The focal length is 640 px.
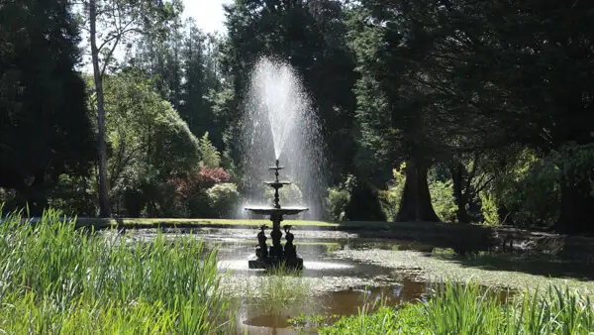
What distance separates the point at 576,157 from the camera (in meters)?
15.2

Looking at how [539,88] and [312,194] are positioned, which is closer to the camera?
[539,88]

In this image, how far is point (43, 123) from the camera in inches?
1025

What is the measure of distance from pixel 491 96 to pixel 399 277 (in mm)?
9267

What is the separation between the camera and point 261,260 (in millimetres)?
11797

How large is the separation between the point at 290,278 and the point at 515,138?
11.6 m

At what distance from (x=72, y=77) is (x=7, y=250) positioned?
23.2 m

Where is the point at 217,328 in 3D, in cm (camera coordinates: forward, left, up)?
(541, 67, -135)

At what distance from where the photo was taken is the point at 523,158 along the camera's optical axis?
22.8 m

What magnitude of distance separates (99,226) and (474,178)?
2068cm

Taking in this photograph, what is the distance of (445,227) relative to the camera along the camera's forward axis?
68.2 feet

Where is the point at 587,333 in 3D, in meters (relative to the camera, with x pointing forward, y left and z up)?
(3.95, -1.78, -1.01)

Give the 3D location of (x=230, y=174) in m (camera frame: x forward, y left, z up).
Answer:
(36.91, 3.83, -0.43)

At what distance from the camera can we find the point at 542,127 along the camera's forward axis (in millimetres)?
17688

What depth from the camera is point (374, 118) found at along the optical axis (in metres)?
23.2

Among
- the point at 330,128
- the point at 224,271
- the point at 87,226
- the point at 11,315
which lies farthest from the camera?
the point at 330,128

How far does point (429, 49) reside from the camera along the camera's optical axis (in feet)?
64.8

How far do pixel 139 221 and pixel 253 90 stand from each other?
568 inches

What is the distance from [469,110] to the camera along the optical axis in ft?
62.5

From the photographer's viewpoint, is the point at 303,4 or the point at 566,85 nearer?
the point at 566,85

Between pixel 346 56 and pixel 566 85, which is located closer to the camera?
pixel 566 85

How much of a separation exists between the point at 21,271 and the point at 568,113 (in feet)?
50.0

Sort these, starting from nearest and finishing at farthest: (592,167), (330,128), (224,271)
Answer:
(224,271) < (592,167) < (330,128)
